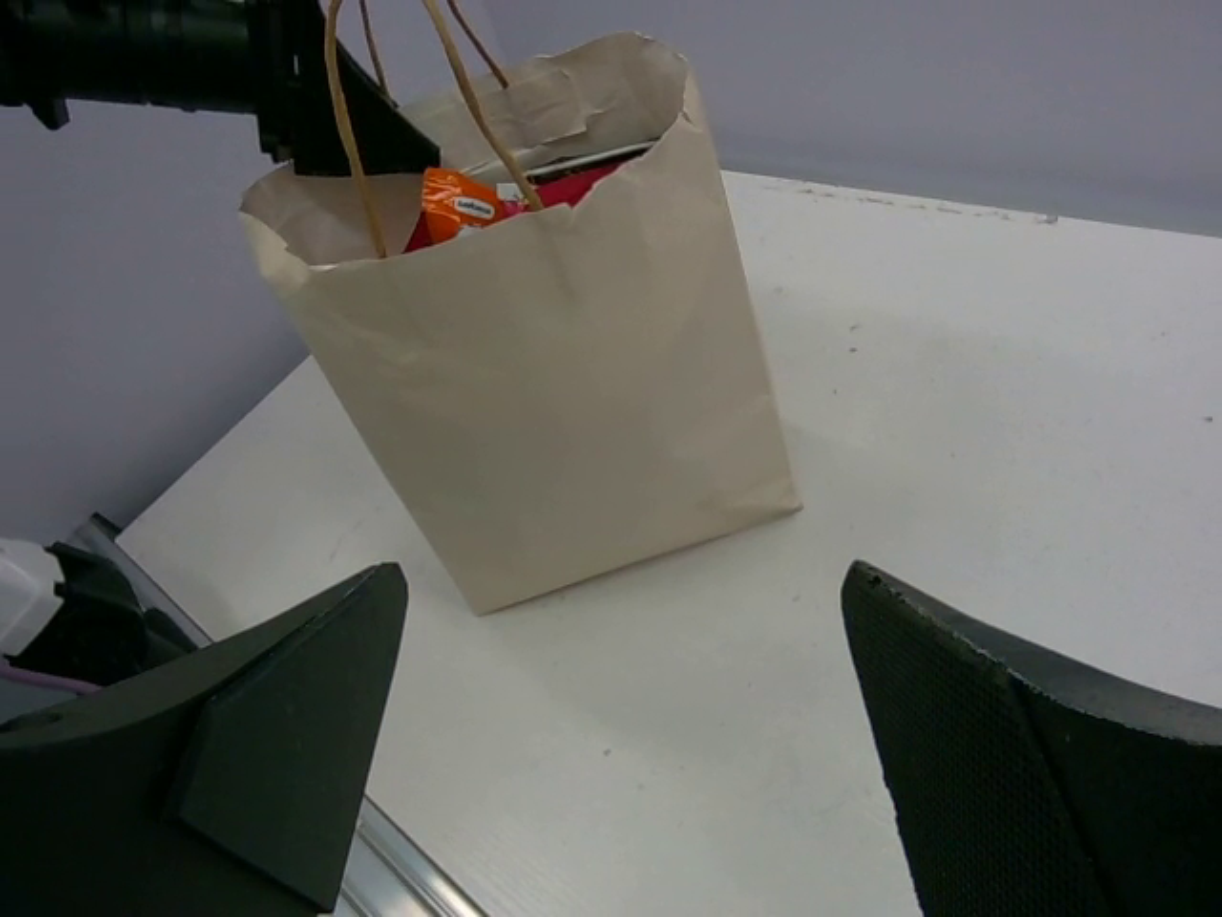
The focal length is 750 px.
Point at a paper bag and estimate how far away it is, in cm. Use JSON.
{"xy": [548, 377], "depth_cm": 39.7}
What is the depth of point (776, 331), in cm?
66.3
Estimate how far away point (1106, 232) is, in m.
0.62
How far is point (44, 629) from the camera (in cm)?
47.8
